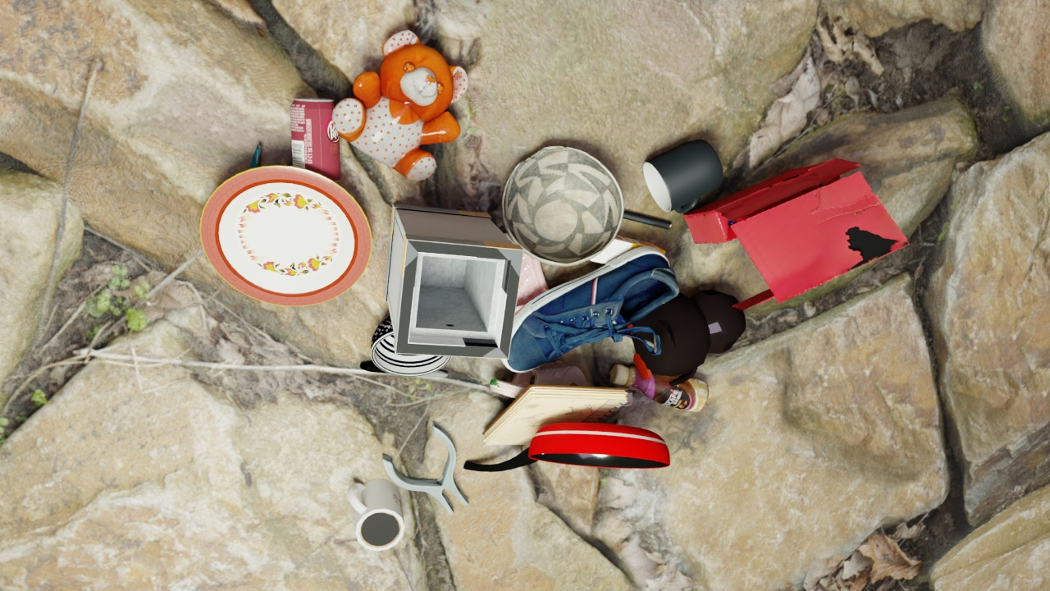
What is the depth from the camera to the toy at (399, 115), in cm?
102.6
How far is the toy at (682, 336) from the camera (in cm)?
120.0
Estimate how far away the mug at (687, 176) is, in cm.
116.4
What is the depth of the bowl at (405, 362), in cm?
113.1
